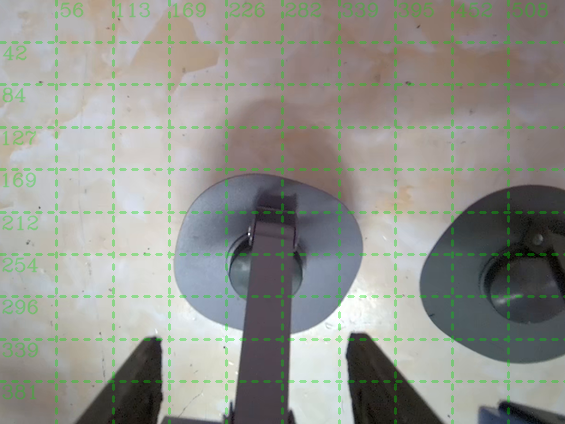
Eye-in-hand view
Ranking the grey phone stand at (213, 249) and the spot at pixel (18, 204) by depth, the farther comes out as the spot at pixel (18, 204).
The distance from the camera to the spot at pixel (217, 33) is 13 cm.
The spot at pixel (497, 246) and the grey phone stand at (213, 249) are 13 cm apart.
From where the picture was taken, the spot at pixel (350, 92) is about 14 cm away.
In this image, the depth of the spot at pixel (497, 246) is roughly 15 cm.
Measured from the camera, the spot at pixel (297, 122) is 14 cm away.
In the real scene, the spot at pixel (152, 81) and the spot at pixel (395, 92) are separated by 11 cm, point to point.
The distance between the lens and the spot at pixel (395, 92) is 13 cm.
